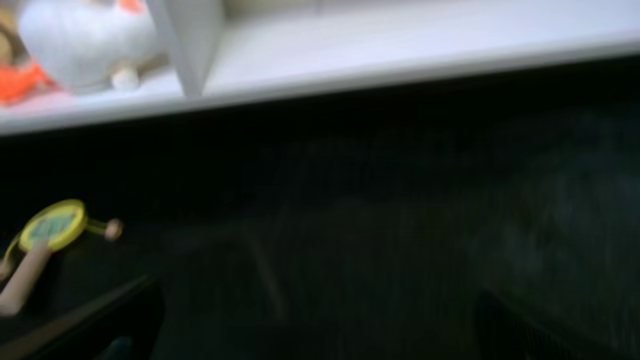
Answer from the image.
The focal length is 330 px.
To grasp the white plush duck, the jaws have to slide left.
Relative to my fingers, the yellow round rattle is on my left.
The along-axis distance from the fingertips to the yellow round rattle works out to 0.152 m.
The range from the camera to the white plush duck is 0.262 m.
